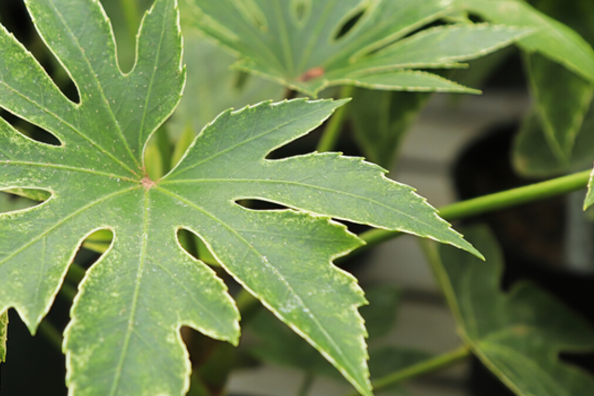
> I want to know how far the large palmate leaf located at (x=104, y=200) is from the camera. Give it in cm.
Around 36.4 cm.
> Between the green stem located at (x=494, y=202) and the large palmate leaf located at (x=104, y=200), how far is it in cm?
Around 14.2 cm.
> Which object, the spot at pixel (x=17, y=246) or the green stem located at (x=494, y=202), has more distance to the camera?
The green stem located at (x=494, y=202).
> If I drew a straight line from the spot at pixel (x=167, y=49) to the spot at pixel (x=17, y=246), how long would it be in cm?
Around 9.1 cm.
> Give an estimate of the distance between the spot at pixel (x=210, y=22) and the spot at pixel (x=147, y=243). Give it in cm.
Around 14.6 cm.
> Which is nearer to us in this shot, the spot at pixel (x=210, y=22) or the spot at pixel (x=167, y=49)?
The spot at pixel (x=167, y=49).
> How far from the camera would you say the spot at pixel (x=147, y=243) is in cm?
Around 34.9 cm.
